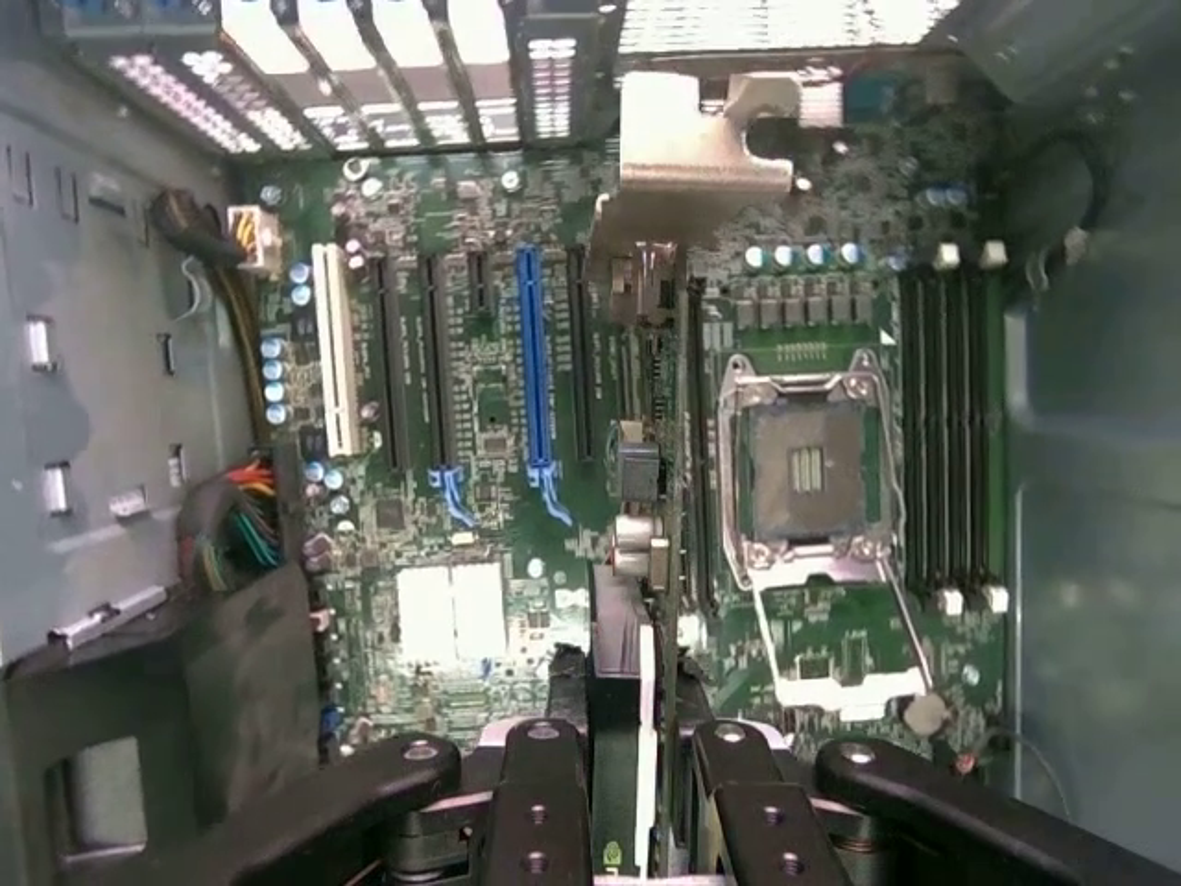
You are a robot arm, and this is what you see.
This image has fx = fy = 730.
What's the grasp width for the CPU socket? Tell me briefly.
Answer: Around 0.079 m across.
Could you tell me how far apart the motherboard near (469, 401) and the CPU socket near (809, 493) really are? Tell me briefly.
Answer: Looks like 0.154 m.
